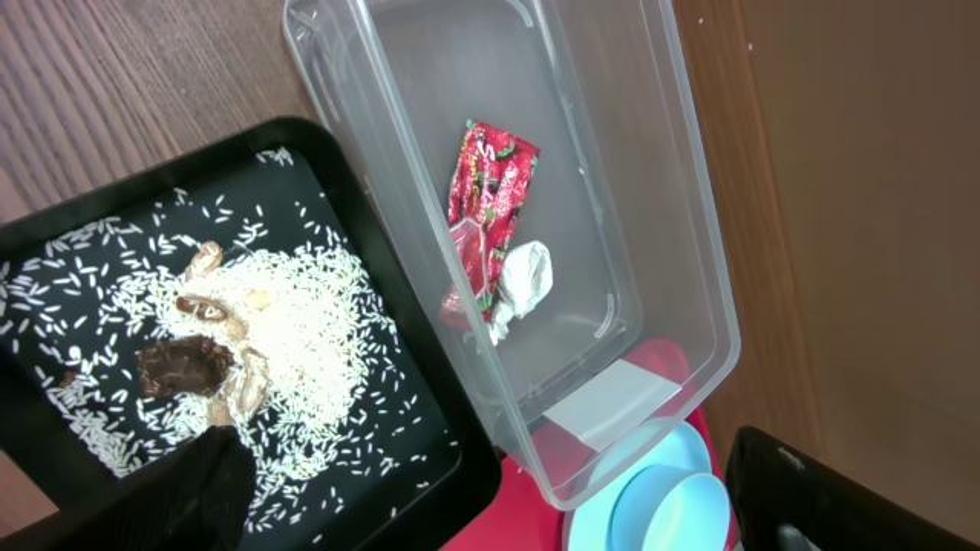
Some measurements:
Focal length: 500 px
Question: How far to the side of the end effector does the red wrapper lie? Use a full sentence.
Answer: In the left-right direction, the red wrapper is displaced from the claw by 0.5 cm right.

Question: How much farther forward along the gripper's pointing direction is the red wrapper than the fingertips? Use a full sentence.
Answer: Along the tool axis, the red wrapper sits beyond the tool tip by 26.5 cm.

